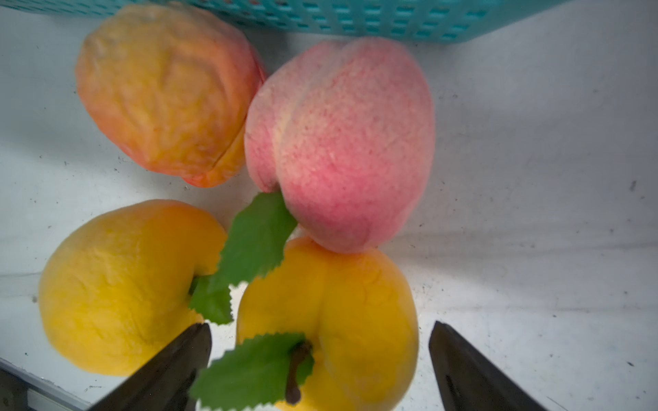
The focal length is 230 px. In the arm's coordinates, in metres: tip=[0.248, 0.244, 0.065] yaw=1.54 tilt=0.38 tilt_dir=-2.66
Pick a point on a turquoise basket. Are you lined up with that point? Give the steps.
Turquoise basket: pixel (433, 20)
Spot straight below the gripper: (322, 336)
Gap right in the picture ≈ 0.038 m
Gap up in the picture ≈ 0.116 m
Picture right, in the arm's axes = (cos(yaw), sin(yaw)) = (cos(1.54), sin(1.54)) = (0.031, 1.000)
Picture up, in the arm's axes = (-sin(yaw), cos(yaw)) = (-1.000, 0.031)
Move = gap right * picture right + gap up * picture up = 0.038 * (0.031, 1.000) + 0.116 * (-1.000, 0.031) = (-0.115, 0.042) m
New position = tip + move = (0.248, 0.244) + (-0.115, 0.042) = (0.133, 0.286) m
Length of the move = sqrt((-0.115)^2 + 0.042^2) = 0.122 m
Lined up (within 0.02 m)? 0.122 >= 0.02, so no
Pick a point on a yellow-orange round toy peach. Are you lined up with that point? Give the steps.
Yellow-orange round toy peach: pixel (170, 76)
Spot straight below the gripper: (322, 336)
Gap right in the picture ≈ -0.053 m
Gap up in the picture ≈ 0.093 m
Picture right, in the arm's axes = (cos(yaw), sin(yaw)) = (cos(1.54), sin(1.54)) = (0.031, 1.000)
Picture up, in the arm's axes = (-sin(yaw), cos(yaw)) = (-1.000, 0.031)
Move = gap right * picture right + gap up * picture up = -0.053 * (0.031, 1.000) + 0.093 * (-1.000, 0.031) = (-0.095, -0.050) m
New position = tip + move = (0.248, 0.244) + (-0.095, -0.050) = (0.153, 0.194) m
Length of the move = sqrt((-0.095)^2 + (-0.050)^2) = 0.107 m
Lined up (within 0.02 m)? 0.107 >= 0.02, so no
